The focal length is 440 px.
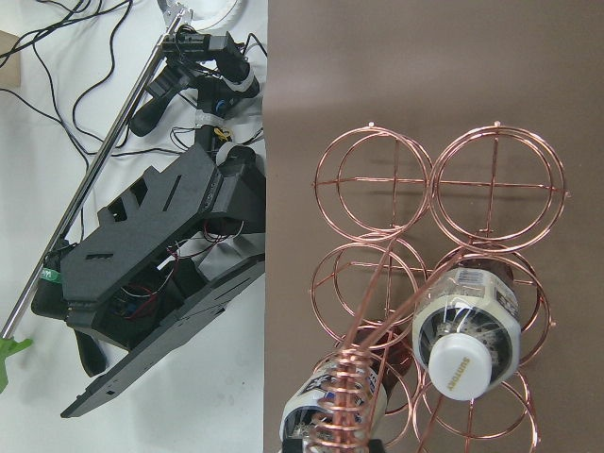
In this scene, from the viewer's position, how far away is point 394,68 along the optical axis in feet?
1.469

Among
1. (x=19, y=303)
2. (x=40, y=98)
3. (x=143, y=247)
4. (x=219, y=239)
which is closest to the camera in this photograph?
(x=143, y=247)

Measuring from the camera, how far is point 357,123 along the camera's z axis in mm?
466

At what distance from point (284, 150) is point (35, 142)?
1.812 feet

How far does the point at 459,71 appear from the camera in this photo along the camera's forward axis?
16.72 inches

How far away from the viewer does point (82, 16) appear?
0.734m

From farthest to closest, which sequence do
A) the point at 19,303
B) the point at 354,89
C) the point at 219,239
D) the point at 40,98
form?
the point at 40,98 → the point at 19,303 → the point at 219,239 → the point at 354,89

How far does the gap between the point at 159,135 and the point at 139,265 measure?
264 mm

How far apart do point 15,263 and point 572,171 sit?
90.7 centimetres

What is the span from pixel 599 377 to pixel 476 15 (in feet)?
1.156

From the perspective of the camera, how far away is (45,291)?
66.2 cm

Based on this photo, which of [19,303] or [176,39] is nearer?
[176,39]

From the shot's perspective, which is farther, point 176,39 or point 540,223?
point 176,39

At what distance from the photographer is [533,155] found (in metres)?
0.404

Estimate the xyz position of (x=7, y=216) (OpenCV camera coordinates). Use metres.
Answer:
(-0.561, -0.024, 0.831)

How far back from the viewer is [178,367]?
697 mm

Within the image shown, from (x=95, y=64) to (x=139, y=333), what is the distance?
18.03 inches

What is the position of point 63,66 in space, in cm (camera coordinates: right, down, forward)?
(-41.4, -28.2, 75.9)

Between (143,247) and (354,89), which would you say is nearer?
(354,89)

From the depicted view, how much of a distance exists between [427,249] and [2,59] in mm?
794

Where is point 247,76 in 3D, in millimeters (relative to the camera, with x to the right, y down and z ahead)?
(-71, -198, 571)

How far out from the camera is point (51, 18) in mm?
761

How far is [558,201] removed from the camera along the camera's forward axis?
398mm
